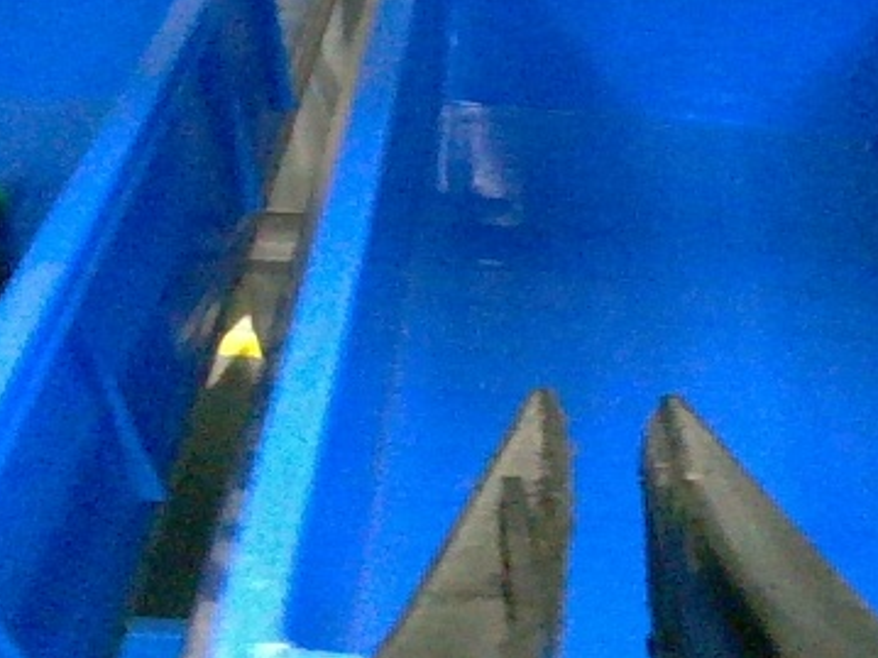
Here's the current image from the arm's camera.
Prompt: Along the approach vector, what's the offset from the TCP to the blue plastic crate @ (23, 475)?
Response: 0.153 m

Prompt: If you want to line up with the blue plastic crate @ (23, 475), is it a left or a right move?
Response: left

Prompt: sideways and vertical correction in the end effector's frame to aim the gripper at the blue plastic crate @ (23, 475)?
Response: left 0.167 m; down 0.165 m

